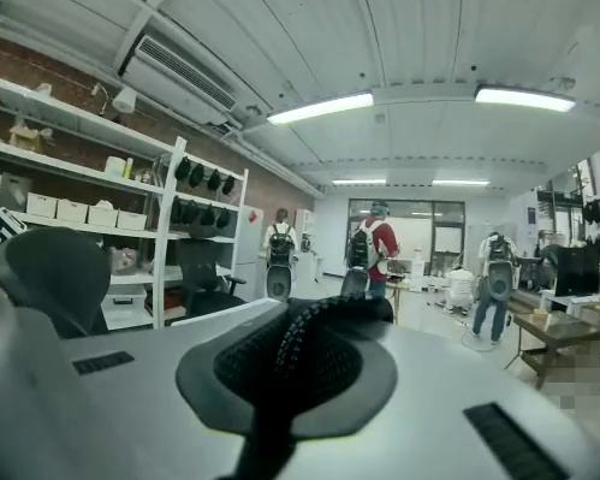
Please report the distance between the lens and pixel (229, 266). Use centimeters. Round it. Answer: 241 cm
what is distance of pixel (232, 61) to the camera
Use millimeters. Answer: 1326 mm
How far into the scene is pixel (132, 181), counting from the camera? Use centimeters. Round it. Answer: 119 cm
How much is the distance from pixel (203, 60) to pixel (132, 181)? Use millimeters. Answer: 1504 mm
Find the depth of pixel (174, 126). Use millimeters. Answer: 1909 mm
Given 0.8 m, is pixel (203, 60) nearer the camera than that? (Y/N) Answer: N
